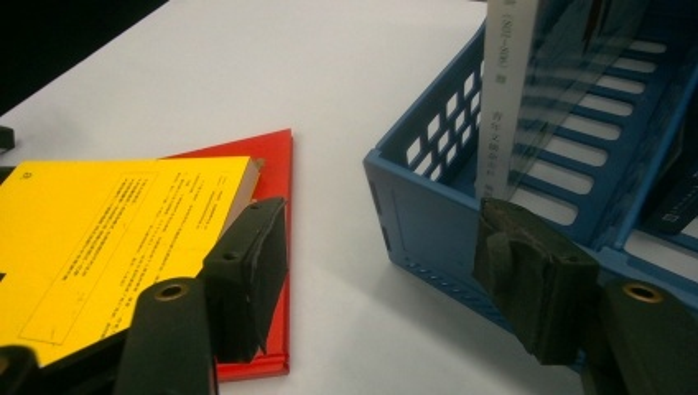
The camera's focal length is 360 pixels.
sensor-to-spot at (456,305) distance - 18.5 centimetres
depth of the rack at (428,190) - 12.4 centimetres
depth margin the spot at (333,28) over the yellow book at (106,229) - 13.9 centimetres
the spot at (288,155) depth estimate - 26.2 centimetres
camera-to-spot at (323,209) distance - 23.9 centimetres
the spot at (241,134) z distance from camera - 30.3 centimetres
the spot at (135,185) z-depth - 25.1 centimetres
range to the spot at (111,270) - 21.4 centimetres
